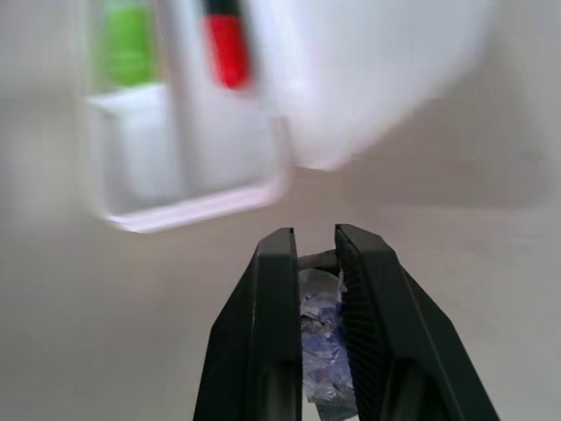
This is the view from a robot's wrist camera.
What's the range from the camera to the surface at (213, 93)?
The camera is 19.8 cm from the surface at (213, 93).
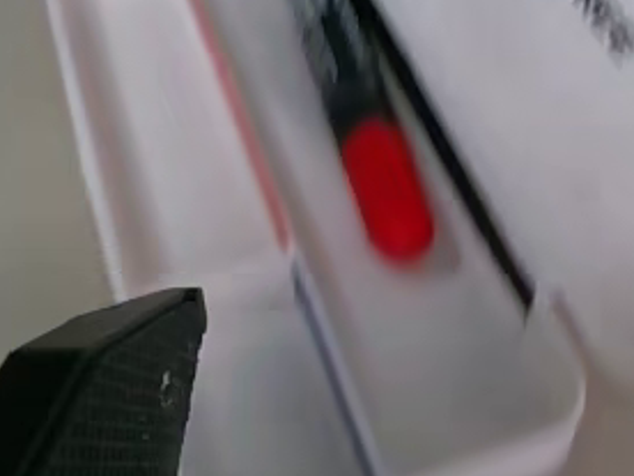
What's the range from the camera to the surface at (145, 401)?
The camera is 8.7 cm from the surface at (145, 401).
